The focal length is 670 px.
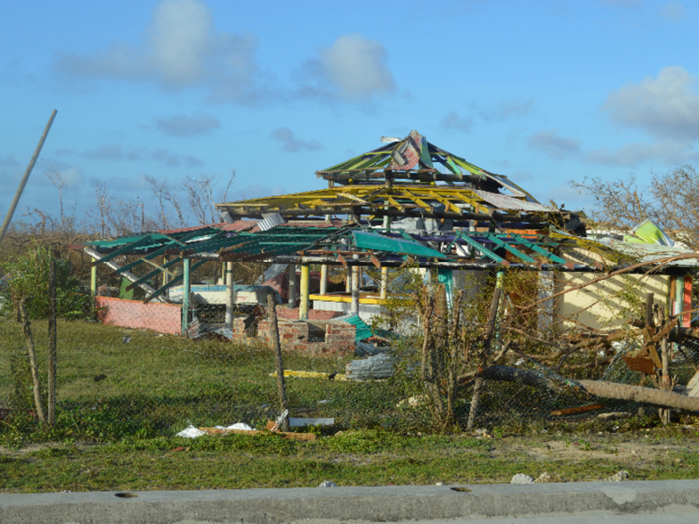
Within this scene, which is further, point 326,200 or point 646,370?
point 326,200

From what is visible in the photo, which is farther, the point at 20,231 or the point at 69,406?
the point at 20,231

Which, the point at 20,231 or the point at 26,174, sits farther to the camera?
the point at 20,231

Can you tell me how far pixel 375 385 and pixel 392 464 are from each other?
3.82 meters

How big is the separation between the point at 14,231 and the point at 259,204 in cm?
2199

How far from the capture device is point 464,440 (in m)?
7.64

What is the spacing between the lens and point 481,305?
371 inches

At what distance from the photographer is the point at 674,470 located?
21.0ft

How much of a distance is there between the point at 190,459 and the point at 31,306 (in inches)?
586

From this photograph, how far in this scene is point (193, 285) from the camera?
22953 mm

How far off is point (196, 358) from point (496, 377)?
24.8ft

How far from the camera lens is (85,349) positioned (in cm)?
1476

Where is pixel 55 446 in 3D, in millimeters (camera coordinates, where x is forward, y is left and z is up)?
(6980, 3057, -1920)

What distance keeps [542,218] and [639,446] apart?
9.81 m

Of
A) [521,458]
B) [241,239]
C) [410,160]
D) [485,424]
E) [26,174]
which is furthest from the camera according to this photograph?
[410,160]

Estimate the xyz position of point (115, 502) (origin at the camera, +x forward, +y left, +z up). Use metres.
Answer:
(4.76, 1.66, -1.71)

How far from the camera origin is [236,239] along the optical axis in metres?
14.8

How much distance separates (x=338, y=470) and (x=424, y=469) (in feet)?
2.63

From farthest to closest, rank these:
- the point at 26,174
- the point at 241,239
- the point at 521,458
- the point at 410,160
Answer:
the point at 410,160 → the point at 241,239 → the point at 26,174 → the point at 521,458

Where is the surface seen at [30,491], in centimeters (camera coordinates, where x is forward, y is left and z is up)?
(531, 252, -182)

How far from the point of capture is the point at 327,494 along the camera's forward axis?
16.5 feet

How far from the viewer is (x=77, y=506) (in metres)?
4.72

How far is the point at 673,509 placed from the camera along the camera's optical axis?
5289 millimetres
